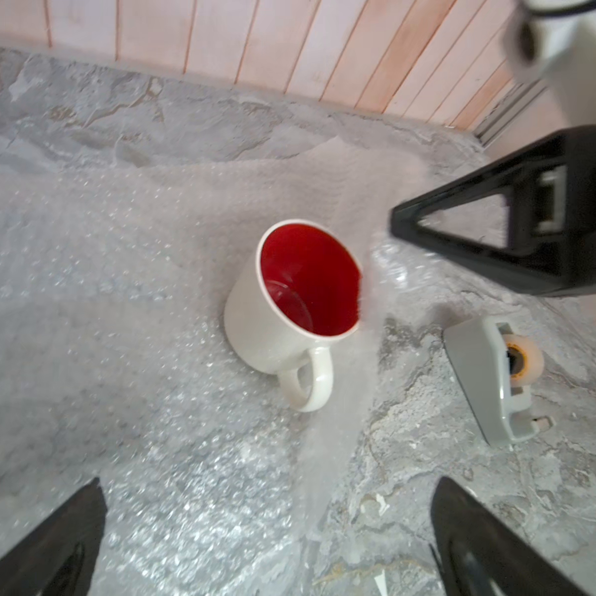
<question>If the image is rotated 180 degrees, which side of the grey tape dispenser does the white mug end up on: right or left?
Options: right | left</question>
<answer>right</answer>
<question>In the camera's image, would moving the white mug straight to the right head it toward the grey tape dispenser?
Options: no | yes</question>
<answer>yes</answer>
